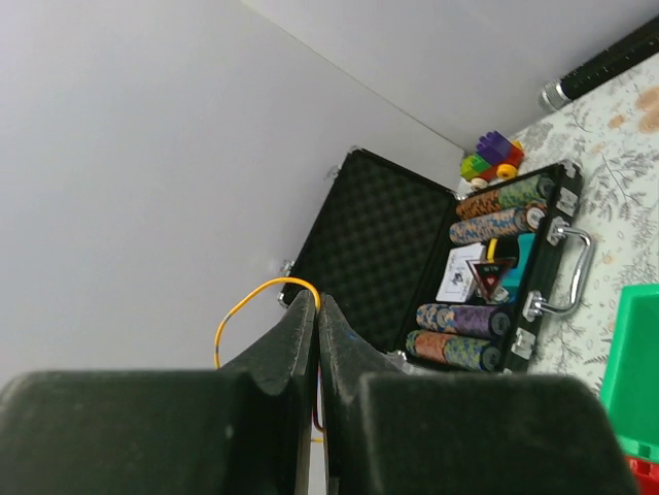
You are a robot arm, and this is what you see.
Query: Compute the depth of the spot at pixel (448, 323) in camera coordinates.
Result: 54.5 cm
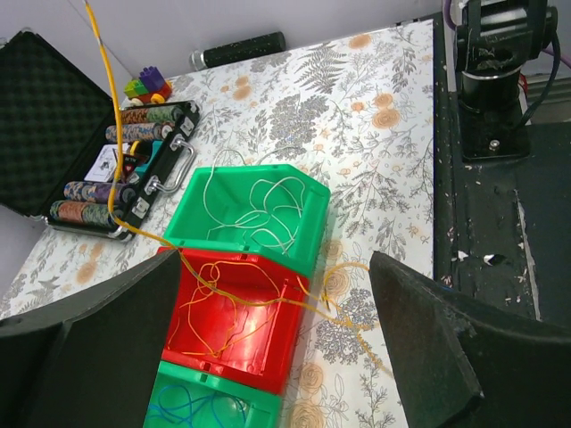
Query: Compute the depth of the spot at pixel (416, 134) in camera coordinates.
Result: 47.4 cm
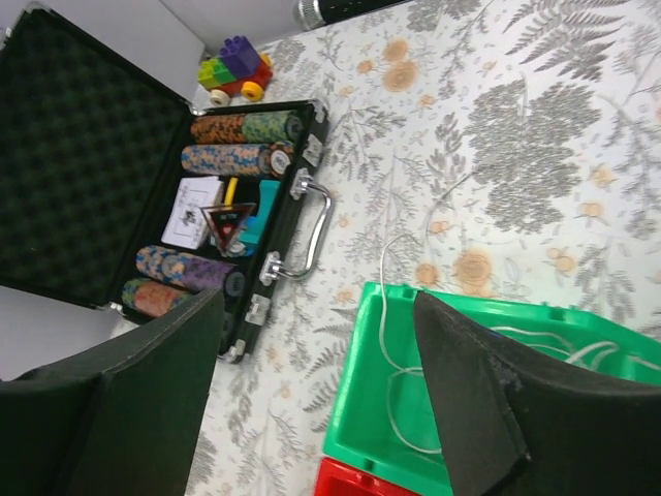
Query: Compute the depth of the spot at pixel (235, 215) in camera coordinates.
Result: 45.7 cm
